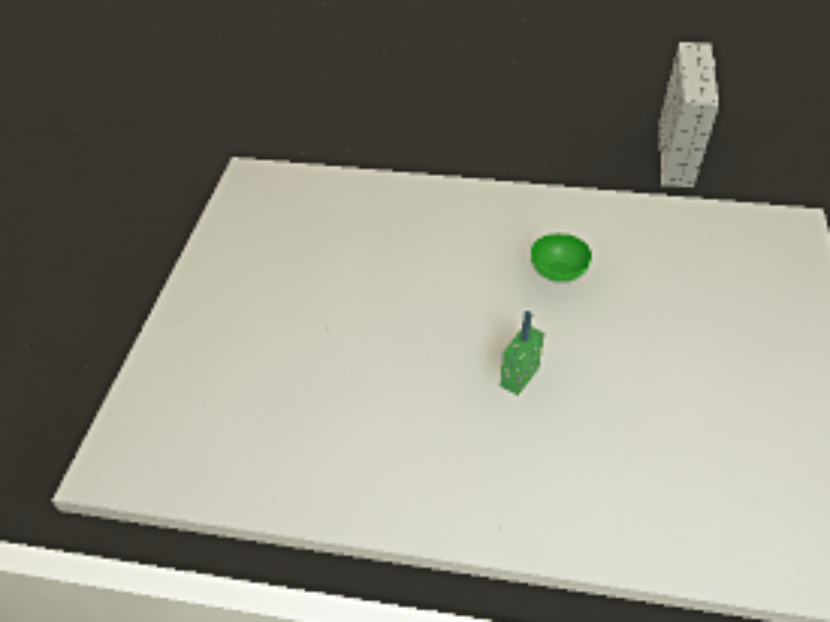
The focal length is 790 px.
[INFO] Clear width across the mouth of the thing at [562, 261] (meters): 0.092 meters
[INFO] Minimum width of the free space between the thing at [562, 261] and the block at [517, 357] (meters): 0.146 meters
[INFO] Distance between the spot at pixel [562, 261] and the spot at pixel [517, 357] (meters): 0.289 meters
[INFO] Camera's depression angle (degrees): 47 deg
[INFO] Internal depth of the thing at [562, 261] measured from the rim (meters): 0.037 meters
